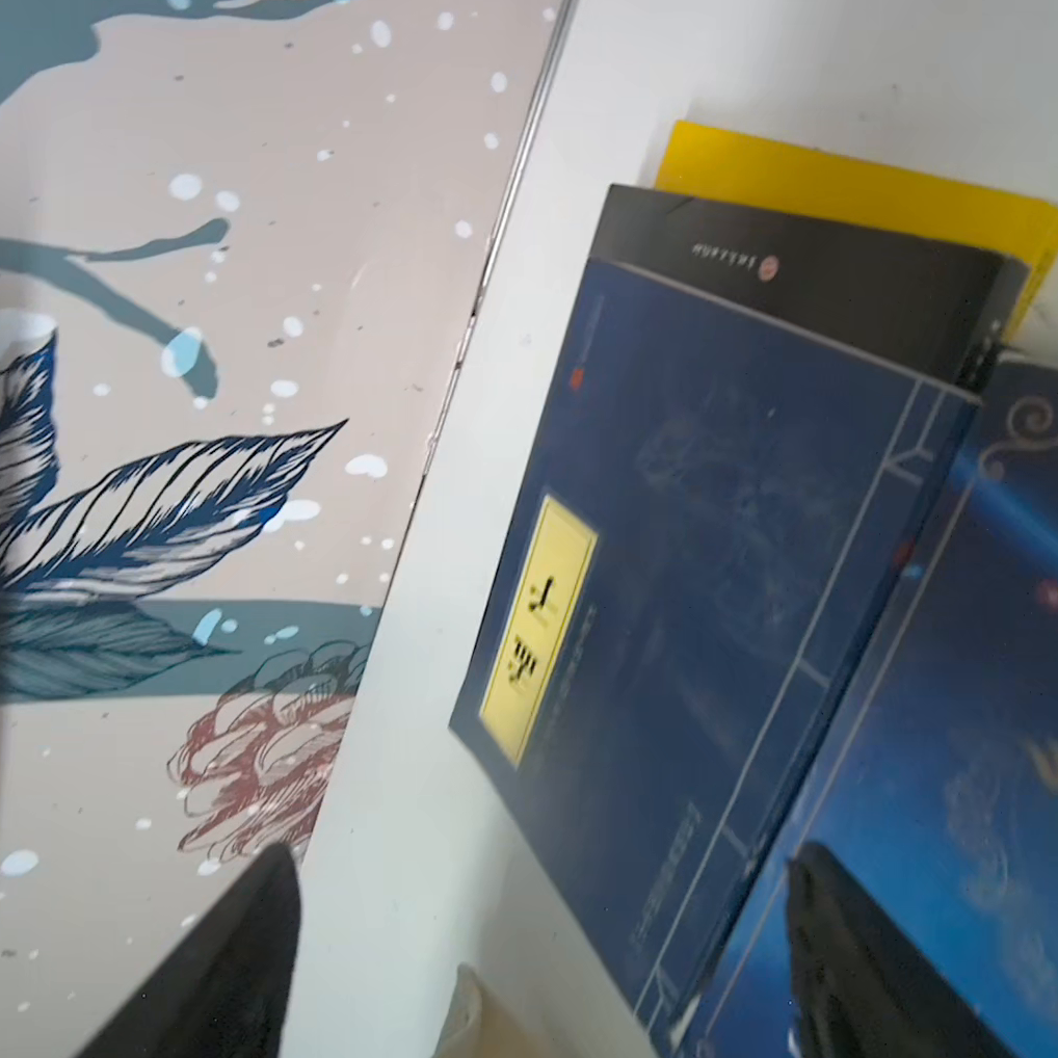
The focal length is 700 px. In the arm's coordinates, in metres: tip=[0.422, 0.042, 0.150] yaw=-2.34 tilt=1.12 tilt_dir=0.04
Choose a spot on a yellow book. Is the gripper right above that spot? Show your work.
Yellow book: pixel (719, 164)
Where the gripper would land: (929, 795)
Error right in the picture ≈ -0.062 m
Error up in the picture ≈ 0.182 m
Picture right, in the arm's axes = (cos(yaw), sin(yaw)) = (cos(-2.34), sin(-2.34)) = (-0.696, -0.718)
Picture up, in the arm's axes = (-sin(yaw), cos(yaw)) = (0.718, -0.696)
Move = error right · picture right + error up · picture up = -0.062 · (-0.696, -0.718) + 0.182 · (0.718, -0.696) = (0.174, -0.082) m
Goal = tip + move = (0.422, 0.042) + (0.174, -0.082) = (0.596, -0.040) m
Distance to move = √(0.174² + (-0.082)²) = 0.192 m
Lined up (within 0.02 m)? 0.192 ≥ 0.02, so no
